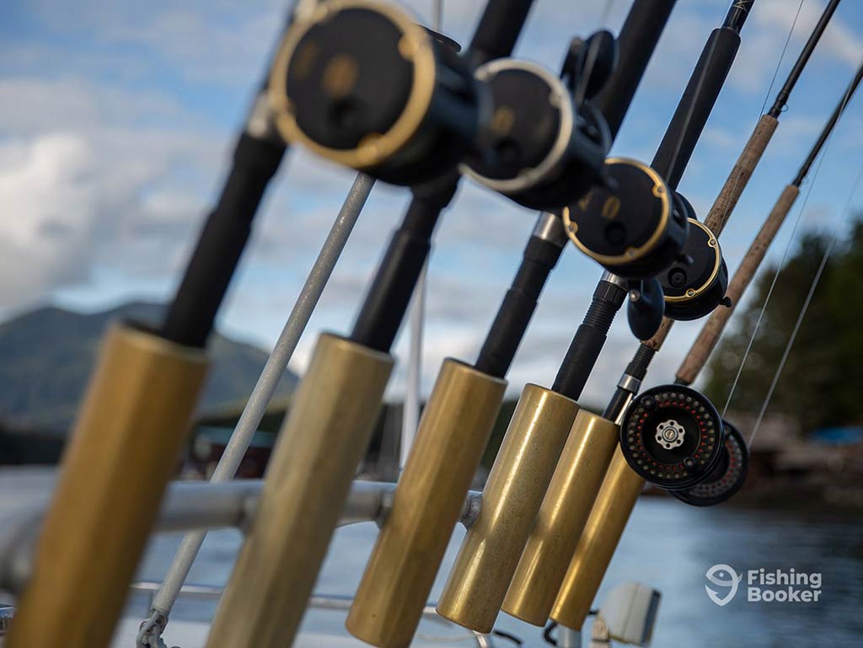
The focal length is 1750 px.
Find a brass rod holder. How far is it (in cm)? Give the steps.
Position in the image: (506, 509)
Edge pixels: (462, 624), (553, 392)
Span in pixels = sqrt((553 - 462)**2 + (624 - 392)**2) = 249 px
Physical span ~ 24.4 cm
Distance from the camera = focal length * physical span / span in pixels = 1750 * 24.4 / 249 = 171.5 cm
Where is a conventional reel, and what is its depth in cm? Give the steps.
Position in the image: (544, 127)
Edge pixels: (511, 198), (599, 32)
Span in pixels = sqrt((599 - 511)**2 + (198 - 32)**2) = 188 px
Physical span ~ 14.8 cm
Distance from the camera = focal length * physical span / span in pixels = 1750 * 14.8 / 188 = 137.8 cm
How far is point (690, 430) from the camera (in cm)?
203.2
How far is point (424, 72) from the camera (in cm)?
121.1
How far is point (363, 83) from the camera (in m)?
1.205
